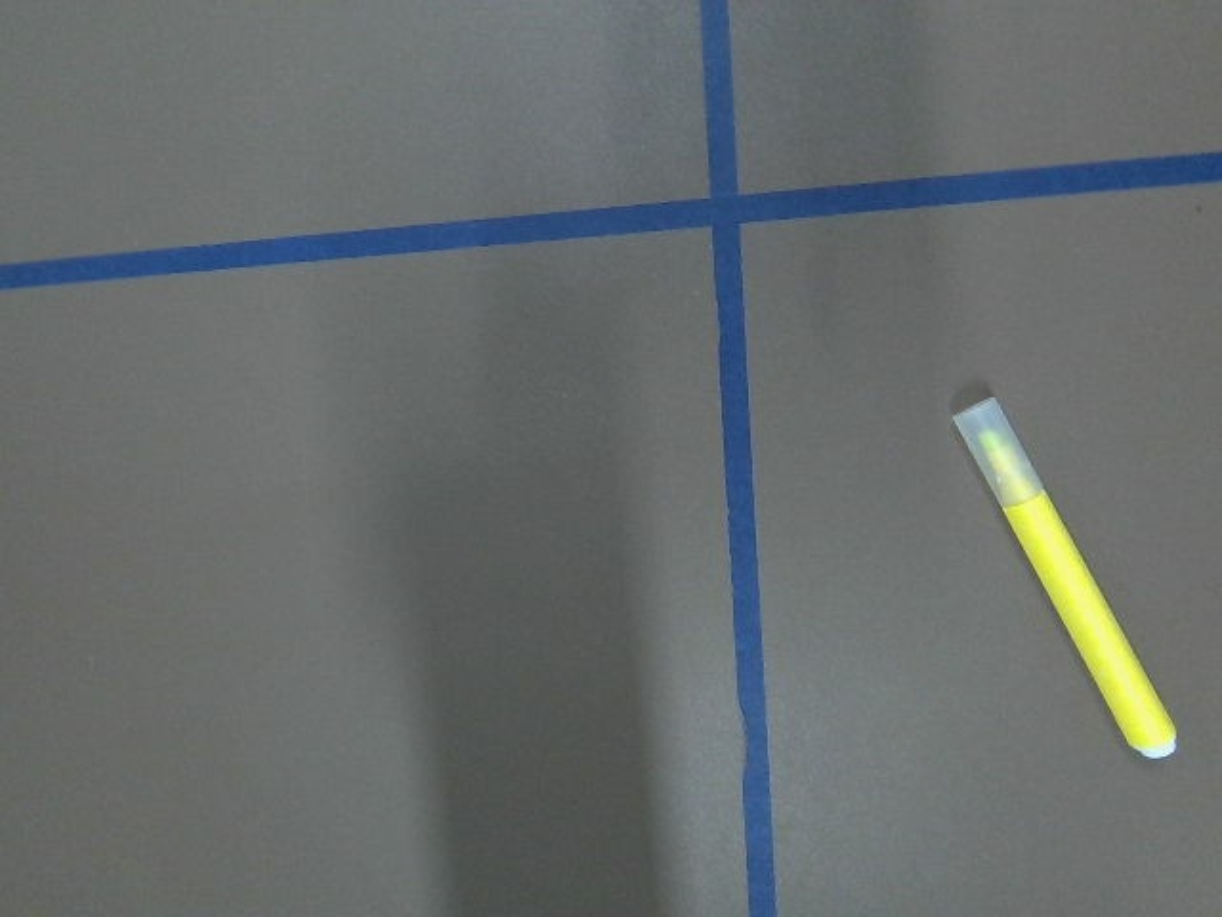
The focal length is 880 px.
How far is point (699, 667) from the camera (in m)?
0.329
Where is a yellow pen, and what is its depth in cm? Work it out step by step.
Position in the image: (999, 453)
Edges: (973, 405), (1163, 756)
Apparent span = √((1163 - 973)² + (756 - 405)²) = 399 px
Physical span ≈ 13.6 cm
Distance from the camera = focal length × physical span / apparent span = 880 × 13.6 / 399 = 30.0 cm
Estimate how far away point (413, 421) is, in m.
0.338
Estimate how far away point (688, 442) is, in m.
0.326
